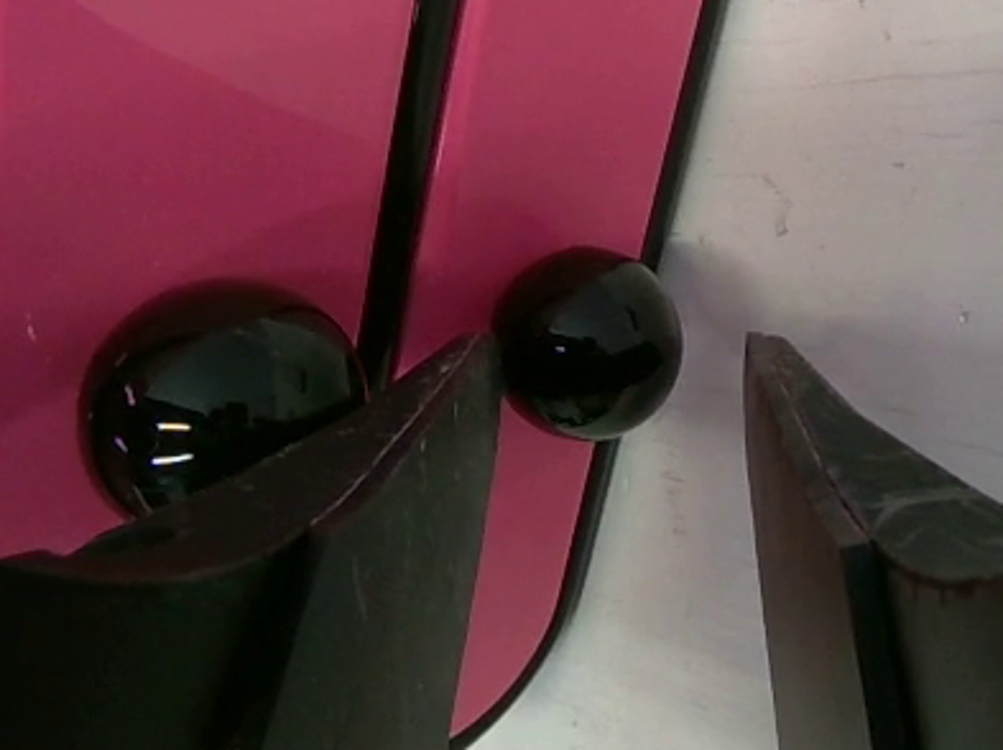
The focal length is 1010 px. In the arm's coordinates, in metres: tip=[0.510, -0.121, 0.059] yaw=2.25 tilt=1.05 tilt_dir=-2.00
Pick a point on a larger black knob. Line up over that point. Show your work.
Larger black knob: at (215, 399)
Spot straight below the gripper: (635, 352)
Error right in the picture ≈ -0.008 m
Error up in the picture ≈ -0.001 m
Picture right, in the arm's axes = (cos(yaw), sin(yaw)) = (cos(2.25), sin(2.25)) = (-0.628, 0.778)
Picture up, in the arm's axes = (-sin(yaw), cos(yaw)) = (-0.778, -0.628)
Move = error right * picture right + error up * picture up = -0.008 * (-0.628, 0.778) + (-0.001) * (-0.778, -0.628) = (0.006, -0.006) m
New position = tip + move = (0.510, -0.121) + (0.006, -0.006) = (0.516, -0.127) m
Distance to move = sqrt(0.006^2 + (-0.006)^2) = 0.008 m
Lined up already (within 0.02 m)? 0.008 < 0.02, so yes
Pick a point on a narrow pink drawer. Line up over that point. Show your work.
Narrow pink drawer: at (585, 3)
Spot straight below the gripper: (635, 352)
Error right in the picture ≈ -0.007 m
Error up in the picture ≈ 0.053 m
Picture right, in the arm's axes = (cos(yaw), sin(yaw)) = (cos(2.25), sin(2.25)) = (-0.628, 0.778)
Picture up, in the arm's axes = (-sin(yaw), cos(yaw)) = (-0.778, -0.628)
Move = error right * picture right + error up * picture up = -0.007 * (-0.628, 0.778) + 0.053 * (-0.778, -0.628) = (-0.037, -0.039) m
New position = tip + move = (0.510, -0.121) + (-0.037, -0.039) = (0.473, -0.160) m
Distance to move = sqrt((-0.037)^2 + (-0.039)^2) = 0.054 m
Lined up already (within 0.02 m)? 0.054 >= 0.02, so no
